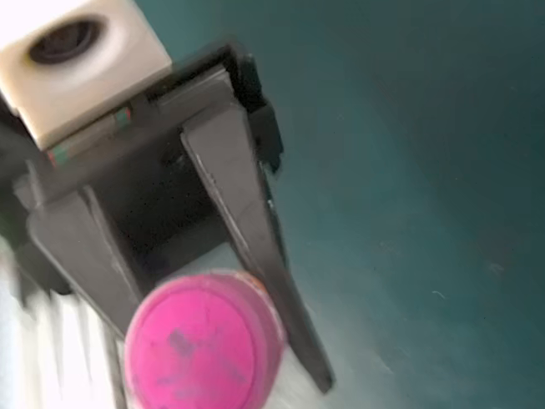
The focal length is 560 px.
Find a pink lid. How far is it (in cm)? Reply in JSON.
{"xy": [203, 346], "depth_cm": 12.6}
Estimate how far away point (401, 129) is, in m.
0.381
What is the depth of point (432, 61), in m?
0.388
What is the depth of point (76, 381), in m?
0.450
